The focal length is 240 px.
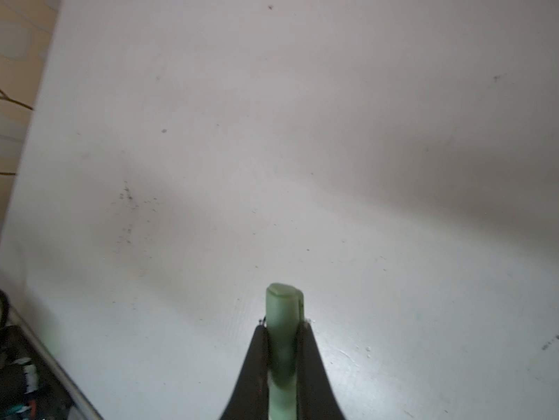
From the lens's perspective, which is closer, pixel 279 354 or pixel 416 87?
pixel 279 354

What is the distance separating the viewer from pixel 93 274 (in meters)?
0.348

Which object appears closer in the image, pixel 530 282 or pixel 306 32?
pixel 530 282

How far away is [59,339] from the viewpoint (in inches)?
14.62

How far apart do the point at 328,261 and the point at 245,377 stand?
0.159m

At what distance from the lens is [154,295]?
0.299 m

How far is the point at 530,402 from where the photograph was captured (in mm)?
159

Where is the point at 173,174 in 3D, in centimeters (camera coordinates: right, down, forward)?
(-13.4, -4.3, 29.8)

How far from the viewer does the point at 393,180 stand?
0.652 feet

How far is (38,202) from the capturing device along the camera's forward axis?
0.420 meters

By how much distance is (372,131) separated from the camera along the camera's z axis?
0.208 meters

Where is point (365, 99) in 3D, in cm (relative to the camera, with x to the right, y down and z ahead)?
(7.9, -9.4, 21.1)

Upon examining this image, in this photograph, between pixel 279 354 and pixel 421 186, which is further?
pixel 421 186

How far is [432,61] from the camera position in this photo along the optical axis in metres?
0.192

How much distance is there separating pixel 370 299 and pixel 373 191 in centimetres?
8.6

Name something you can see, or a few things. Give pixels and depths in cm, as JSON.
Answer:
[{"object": "pale green pen cap", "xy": [284, 309], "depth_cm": 9.0}]

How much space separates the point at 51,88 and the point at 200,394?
0.544 meters

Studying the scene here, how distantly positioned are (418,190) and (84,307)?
1.501 ft
